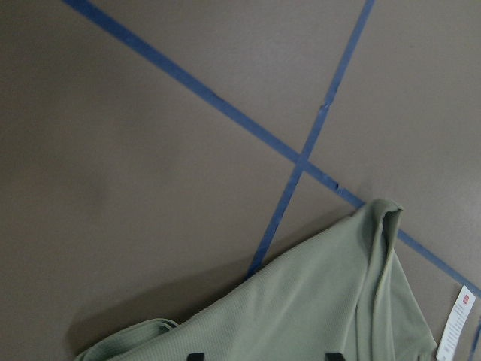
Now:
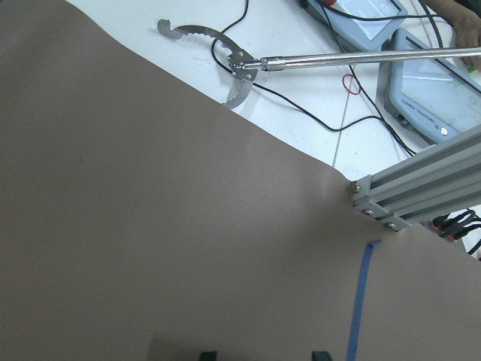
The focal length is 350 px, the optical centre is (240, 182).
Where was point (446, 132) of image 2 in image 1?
out of view
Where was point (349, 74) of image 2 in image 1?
out of view
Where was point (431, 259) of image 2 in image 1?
out of view
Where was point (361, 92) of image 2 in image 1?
out of view
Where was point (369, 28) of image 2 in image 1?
out of view
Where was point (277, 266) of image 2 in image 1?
out of view
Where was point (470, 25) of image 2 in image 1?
out of view
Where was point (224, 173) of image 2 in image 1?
out of view
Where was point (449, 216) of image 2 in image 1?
out of view
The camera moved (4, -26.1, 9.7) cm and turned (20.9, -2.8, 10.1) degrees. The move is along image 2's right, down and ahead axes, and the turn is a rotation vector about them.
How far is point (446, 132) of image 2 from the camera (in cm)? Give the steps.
Same point in image 1: out of view, so can't triangulate
Depth ≈ 64.1 cm
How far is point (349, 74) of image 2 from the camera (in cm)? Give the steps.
Same point in image 1: out of view, so can't triangulate
Depth ≈ 62.9 cm
